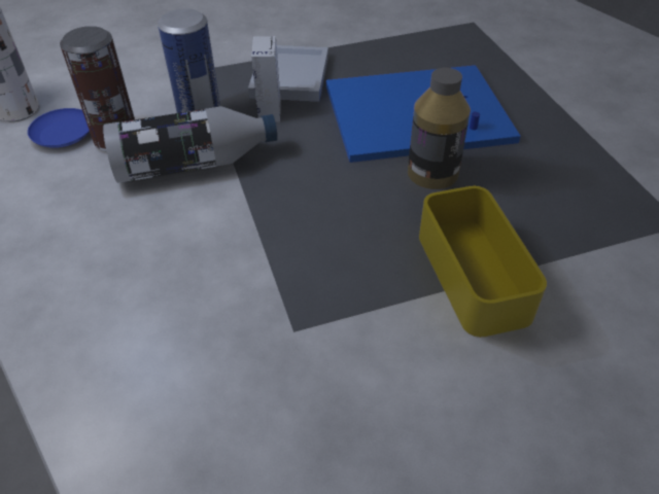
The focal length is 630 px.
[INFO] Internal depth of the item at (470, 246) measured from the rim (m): 0.044
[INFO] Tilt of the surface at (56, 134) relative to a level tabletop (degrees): 0
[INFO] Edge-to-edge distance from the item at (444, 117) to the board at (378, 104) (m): 0.005
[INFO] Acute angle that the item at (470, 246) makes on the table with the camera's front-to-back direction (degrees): 14
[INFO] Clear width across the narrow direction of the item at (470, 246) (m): 0.061
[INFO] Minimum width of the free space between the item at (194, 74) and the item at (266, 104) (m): 0.045
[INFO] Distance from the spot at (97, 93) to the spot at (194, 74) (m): 0.105
